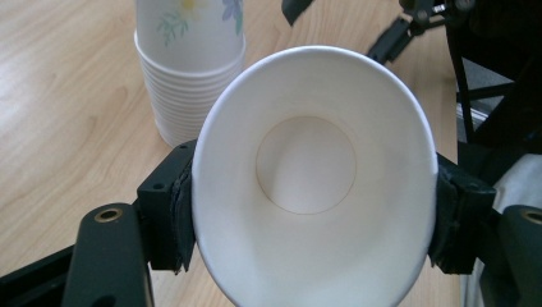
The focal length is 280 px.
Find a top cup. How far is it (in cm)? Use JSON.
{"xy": [191, 39], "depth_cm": 15.3}
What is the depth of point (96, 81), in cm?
27.1
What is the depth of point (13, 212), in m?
0.199
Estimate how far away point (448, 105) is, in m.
0.347
